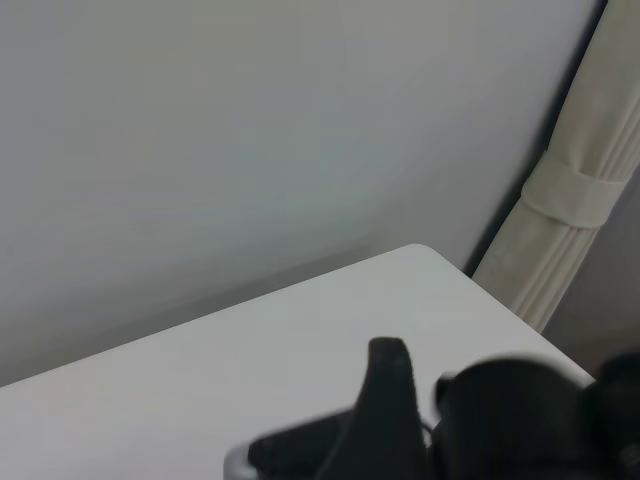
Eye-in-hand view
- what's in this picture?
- an empty-looking white table against a pale wall, with a tied cream curtain on the right and dark gripper parts at the bottom.
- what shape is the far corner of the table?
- it's rounded off rather than sharp.
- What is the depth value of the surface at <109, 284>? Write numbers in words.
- Sixty-five centimetres.
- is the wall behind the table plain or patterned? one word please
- plain
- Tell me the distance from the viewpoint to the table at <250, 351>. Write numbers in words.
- Sixty-five centimetres.
